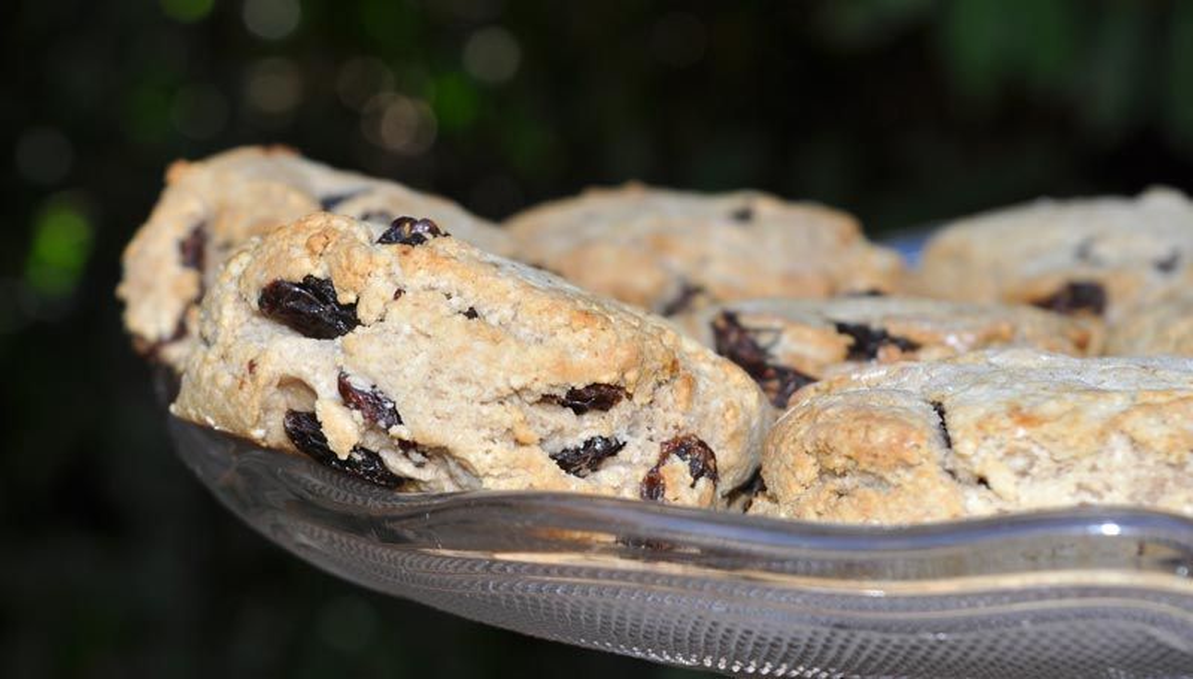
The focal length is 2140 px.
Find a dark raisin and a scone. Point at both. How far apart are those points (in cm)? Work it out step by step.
Dark raisin: pixel (327, 457), depth ~ 25.9 cm
Scone: pixel (460, 370), depth ~ 25.6 cm
Difference across the image ~ 1.9 cm
Depth difference = 25.9 - 25.6 = 0.3 cm
Straight-line distance = sqrt(difference across the image**2 + depth difference**2) = sqrt(1.9**2 + 0.3**2) = 1.9 cm
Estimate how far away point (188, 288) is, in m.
0.31
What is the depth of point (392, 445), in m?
0.26
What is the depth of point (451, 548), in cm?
24.2
